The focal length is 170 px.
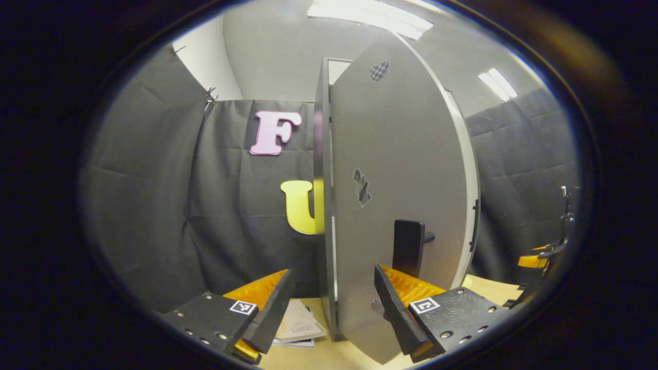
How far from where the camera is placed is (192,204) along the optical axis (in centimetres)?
58.5

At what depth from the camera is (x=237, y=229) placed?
0.678 metres

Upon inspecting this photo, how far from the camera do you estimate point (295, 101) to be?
3.152 ft

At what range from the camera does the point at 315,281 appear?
2.488 feet

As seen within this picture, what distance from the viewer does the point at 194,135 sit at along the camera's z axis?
0.616 meters

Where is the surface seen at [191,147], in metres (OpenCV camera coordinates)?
(-0.708, -0.235, 0.602)

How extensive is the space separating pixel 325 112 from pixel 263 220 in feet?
2.096

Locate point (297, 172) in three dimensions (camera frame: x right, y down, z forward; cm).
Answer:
(-17.0, -8.9, 87.0)

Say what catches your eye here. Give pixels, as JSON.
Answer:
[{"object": "black bar handle", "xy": [408, 247]}]

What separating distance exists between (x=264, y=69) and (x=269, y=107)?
1.355 m

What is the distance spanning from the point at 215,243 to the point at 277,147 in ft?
2.156

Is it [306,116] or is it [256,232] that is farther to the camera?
[306,116]

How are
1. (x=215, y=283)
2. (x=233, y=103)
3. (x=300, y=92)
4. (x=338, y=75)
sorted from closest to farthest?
(x=338, y=75) → (x=215, y=283) → (x=233, y=103) → (x=300, y=92)

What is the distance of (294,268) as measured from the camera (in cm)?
74.1

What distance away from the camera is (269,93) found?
2.030m

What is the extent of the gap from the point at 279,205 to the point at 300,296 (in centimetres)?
60.4

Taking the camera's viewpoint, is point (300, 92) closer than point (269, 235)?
No

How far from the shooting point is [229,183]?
71.0cm
